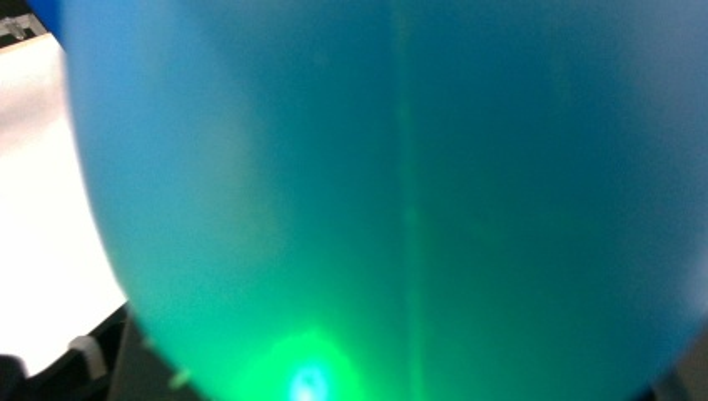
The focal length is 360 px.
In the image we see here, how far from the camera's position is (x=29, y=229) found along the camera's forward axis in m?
0.228

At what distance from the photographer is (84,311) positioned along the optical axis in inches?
7.30

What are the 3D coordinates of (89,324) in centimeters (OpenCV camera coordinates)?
(-13.2, 6.3, 18.0)

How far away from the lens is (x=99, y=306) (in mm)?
186

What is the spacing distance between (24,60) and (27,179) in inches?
8.92

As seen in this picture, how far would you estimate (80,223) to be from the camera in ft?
0.742

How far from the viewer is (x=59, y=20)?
0.264 m

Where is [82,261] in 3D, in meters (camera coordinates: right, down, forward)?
(-0.155, 0.035, 0.207)

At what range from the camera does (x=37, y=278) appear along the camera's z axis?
0.664 feet

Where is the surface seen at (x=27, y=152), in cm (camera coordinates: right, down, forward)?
(-25.5, -3.7, 28.2)

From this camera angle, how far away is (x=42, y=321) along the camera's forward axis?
0.185 m

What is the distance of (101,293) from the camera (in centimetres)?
19.2

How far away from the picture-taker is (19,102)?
1.098 ft
